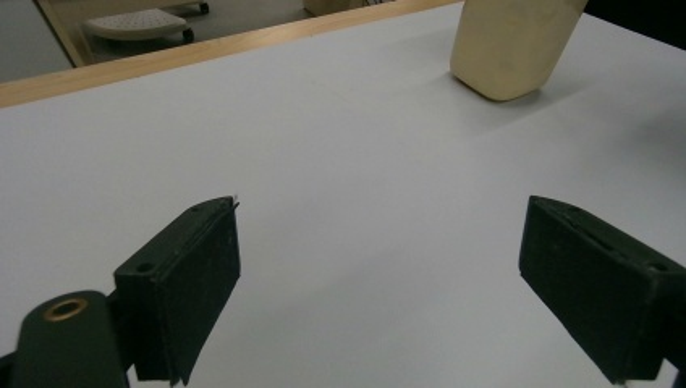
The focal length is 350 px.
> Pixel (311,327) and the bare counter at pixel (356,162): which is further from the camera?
The bare counter at pixel (356,162)
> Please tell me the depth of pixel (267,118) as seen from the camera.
About 31.8 centimeters
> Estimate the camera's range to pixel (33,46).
About 107.1 centimeters
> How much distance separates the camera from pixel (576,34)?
About 46.1 centimeters
